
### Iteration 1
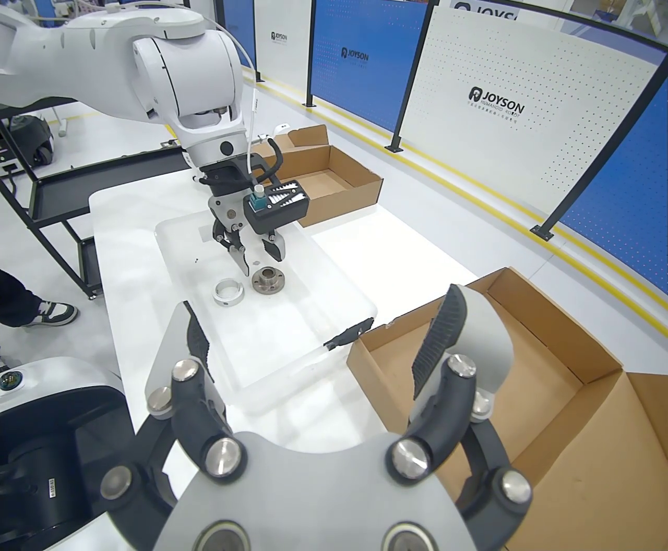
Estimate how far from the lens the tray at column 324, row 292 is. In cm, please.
41.2 centimeters


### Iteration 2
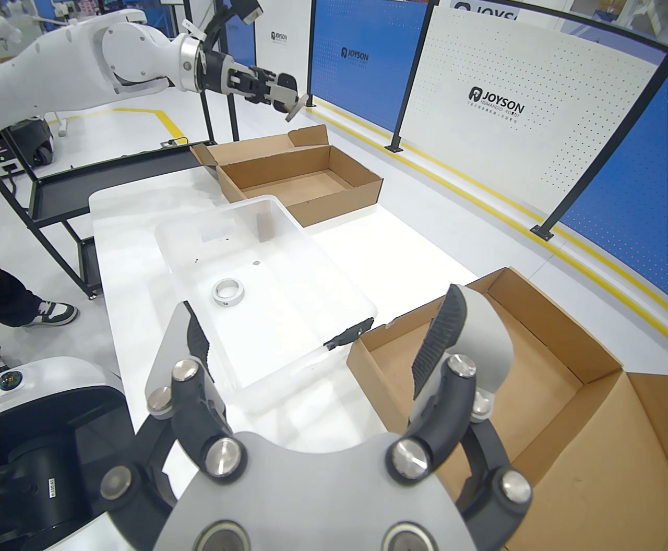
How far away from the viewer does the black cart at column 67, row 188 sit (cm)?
105.9 centimeters


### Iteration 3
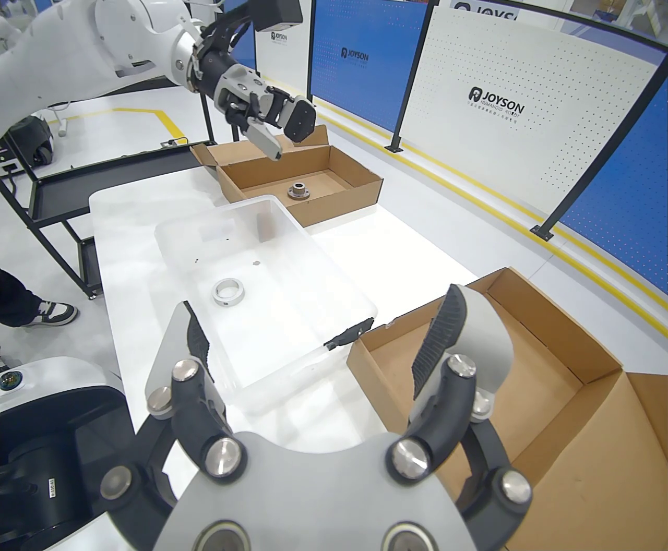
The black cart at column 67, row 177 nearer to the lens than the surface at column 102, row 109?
Yes

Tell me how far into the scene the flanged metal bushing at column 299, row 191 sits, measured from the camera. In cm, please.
60.3 centimeters

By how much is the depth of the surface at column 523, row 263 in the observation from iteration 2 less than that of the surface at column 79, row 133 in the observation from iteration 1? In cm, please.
81.8 centimeters


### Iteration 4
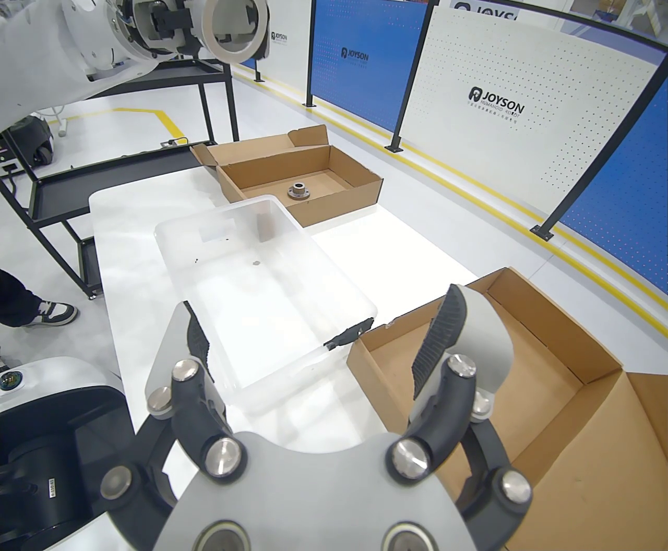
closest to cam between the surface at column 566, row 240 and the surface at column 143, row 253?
The surface at column 143, row 253

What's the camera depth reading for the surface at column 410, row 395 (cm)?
33.0 centimeters

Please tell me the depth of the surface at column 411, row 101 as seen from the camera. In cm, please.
199.9 centimeters


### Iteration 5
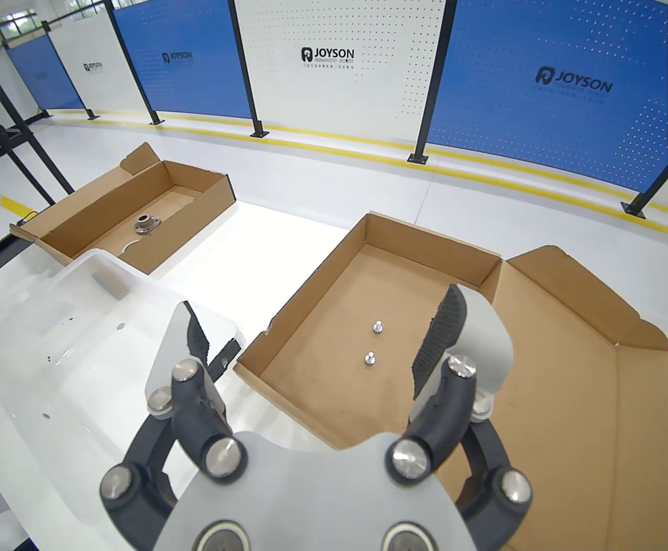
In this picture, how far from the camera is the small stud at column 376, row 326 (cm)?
35.6 centimeters

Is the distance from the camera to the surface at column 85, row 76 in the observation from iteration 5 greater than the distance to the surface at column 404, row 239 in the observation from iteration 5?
Yes

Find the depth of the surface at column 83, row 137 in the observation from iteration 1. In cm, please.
232.4 centimeters

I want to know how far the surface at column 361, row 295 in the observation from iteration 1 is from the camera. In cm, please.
31.6 centimeters

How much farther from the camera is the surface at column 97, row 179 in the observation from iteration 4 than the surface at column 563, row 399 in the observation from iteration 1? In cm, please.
78.5 centimeters

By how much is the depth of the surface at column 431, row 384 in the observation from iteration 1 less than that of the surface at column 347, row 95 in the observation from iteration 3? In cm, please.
232.2 centimeters

